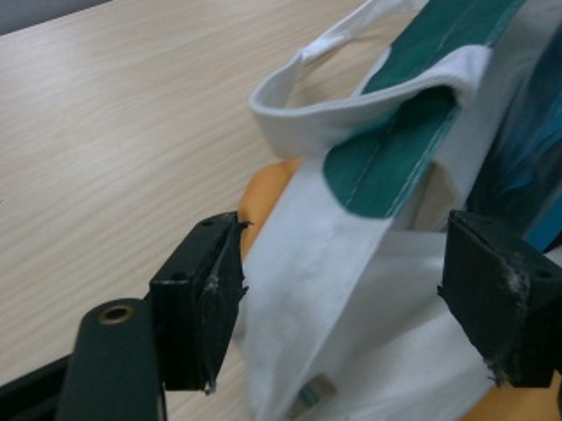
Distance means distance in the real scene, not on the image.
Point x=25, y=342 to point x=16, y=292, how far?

Around 0.030 m, point to point.

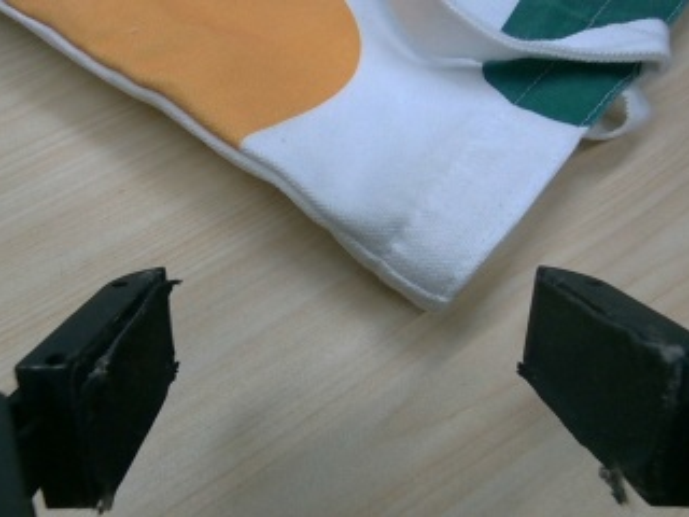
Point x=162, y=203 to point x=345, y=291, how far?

Around 0.073 m, point to point.

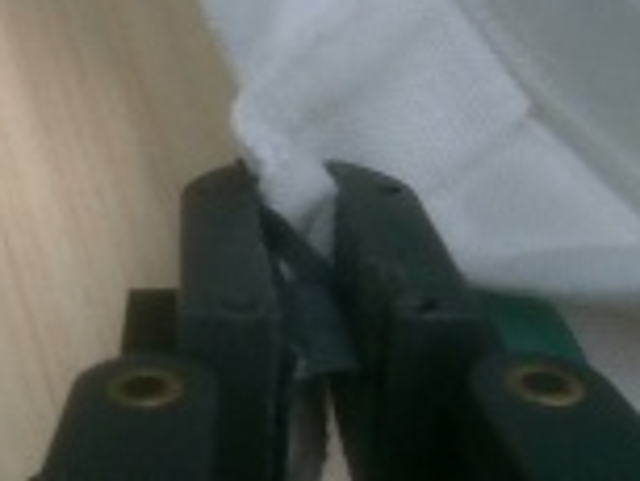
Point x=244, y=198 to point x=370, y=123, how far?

Around 0.029 m, point to point.

